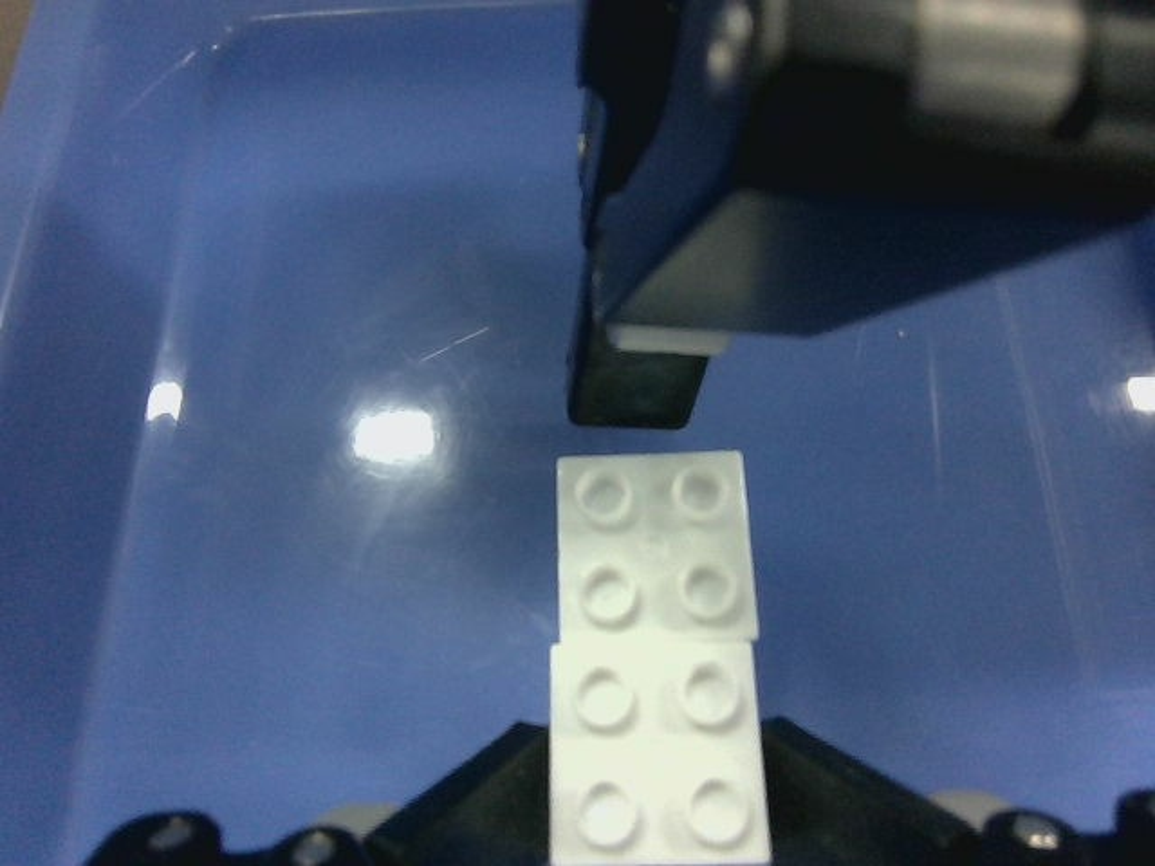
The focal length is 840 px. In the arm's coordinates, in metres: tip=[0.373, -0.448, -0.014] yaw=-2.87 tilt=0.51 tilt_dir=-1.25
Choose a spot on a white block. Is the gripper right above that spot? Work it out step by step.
White block: at (652, 524)
Going straight down, the gripper lands at: (642, 735)
Offset right in the picture ≈ 0.002 m
Offset up in the picture ≈ 0.031 m
Picture right, in the arm's axes = (cos(yaw), sin(yaw)) = (cos(-2.87), sin(-2.87)) = (-0.963, -0.268)
Picture up, in the arm's axes = (-sin(yaw), cos(yaw)) = (0.268, -0.963)
Move = offset right · picture right + offset up · picture up = 0.002 · (-0.963, -0.268) + 0.031 · (0.268, -0.963) = (0.006, -0.030) m
Goal = tip + move = (0.373, -0.448) + (0.006, -0.030) = (0.379, -0.478) m
Distance to move = √(0.006² + (-0.030)²) = 0.031 m
Lined up (within 0.02 m)? 0.031 ≥ 0.02, so no
